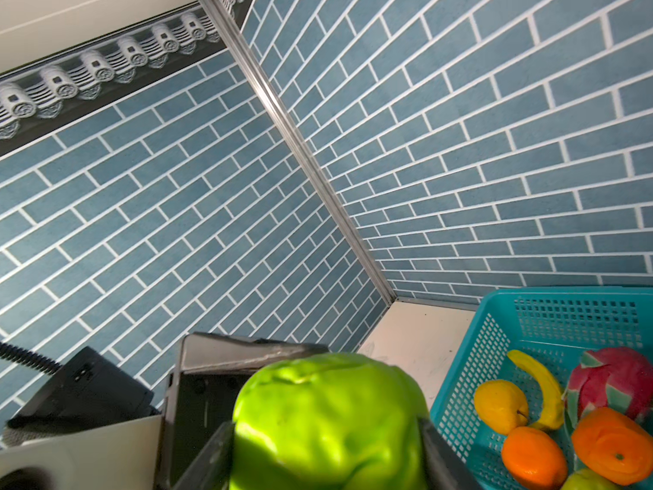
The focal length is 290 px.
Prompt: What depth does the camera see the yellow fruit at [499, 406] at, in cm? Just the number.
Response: 46.2

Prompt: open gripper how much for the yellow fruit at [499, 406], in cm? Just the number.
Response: 7.8

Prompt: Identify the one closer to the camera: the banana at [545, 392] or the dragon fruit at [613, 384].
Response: dragon fruit

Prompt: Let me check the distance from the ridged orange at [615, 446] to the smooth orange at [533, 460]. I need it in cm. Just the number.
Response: 9.6

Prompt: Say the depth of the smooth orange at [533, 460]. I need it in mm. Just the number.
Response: 401

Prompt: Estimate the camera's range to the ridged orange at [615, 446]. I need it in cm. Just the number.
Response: 34.1

